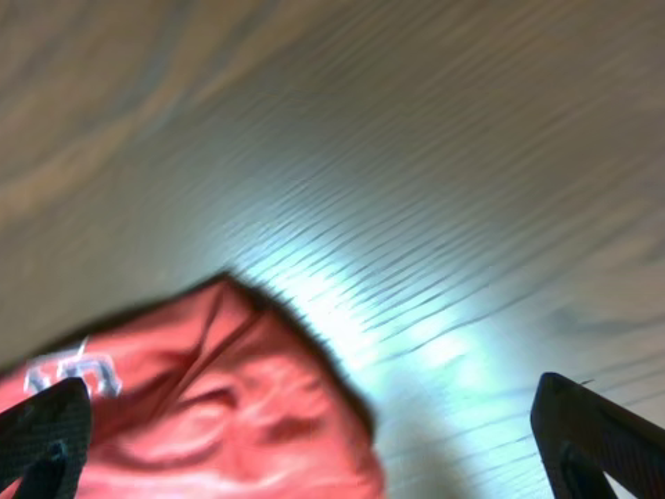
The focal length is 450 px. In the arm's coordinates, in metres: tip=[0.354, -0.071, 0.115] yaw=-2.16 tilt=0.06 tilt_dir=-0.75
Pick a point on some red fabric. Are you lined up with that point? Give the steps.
Red fabric: at (226, 423)
Spot straight below the gripper: (306, 224)
Error right in the image ≈ -0.039 m
Error up in the image ≈ -0.096 m
Image right, in the arm's axes = (cos(yaw), sin(yaw)) = (cos(-2.16), sin(-2.16)) = (-0.556, -0.831)
Image up, in the arm's axes = (-sin(yaw), cos(yaw)) = (0.831, -0.556)
Move = error right · image right + error up · image up = -0.039 · (-0.556, -0.831) + (-0.096) · (0.831, -0.556) = (-0.058, 0.086) m
Goal = tip + move = (0.354, -0.071) + (-0.058, 0.086) = (0.296, 0.015) m
Distance to move = √((-0.058)² + 0.086²) = 0.104 m
Lined up (within 0.02 m)? 0.104 ≥ 0.02, so no
